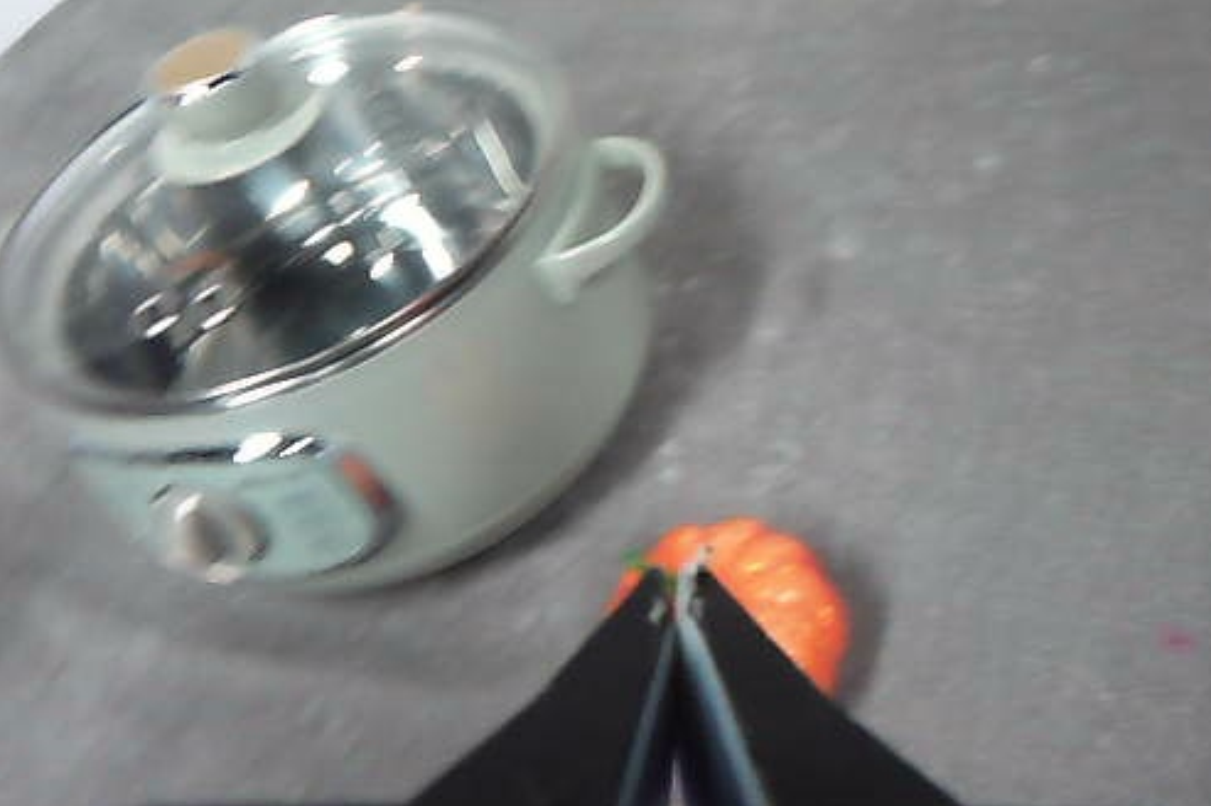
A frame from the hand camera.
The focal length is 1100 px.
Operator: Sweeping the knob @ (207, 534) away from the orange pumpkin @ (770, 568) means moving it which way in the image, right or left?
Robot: Left
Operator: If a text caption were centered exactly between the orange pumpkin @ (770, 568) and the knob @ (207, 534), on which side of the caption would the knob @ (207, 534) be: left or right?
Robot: Left
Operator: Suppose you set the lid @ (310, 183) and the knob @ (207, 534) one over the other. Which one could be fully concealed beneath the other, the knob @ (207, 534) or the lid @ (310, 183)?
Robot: The knob
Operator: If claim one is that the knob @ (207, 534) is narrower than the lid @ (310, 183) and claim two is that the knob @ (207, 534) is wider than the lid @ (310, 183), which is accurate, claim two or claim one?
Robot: Claim one
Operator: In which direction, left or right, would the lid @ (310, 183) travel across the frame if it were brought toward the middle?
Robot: Right
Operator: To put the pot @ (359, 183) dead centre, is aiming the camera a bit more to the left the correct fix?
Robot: Yes
